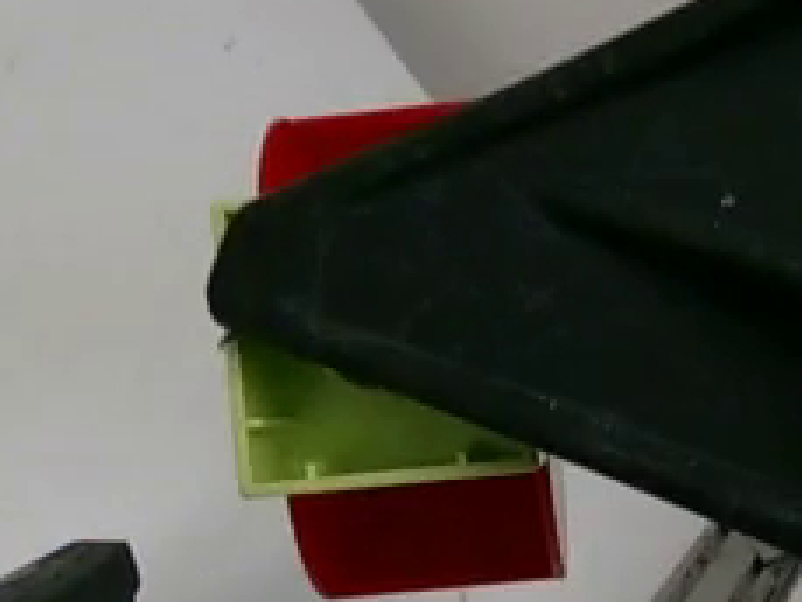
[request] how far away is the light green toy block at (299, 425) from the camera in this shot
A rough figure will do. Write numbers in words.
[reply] Six inches
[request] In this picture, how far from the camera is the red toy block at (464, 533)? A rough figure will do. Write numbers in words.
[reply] Seven inches
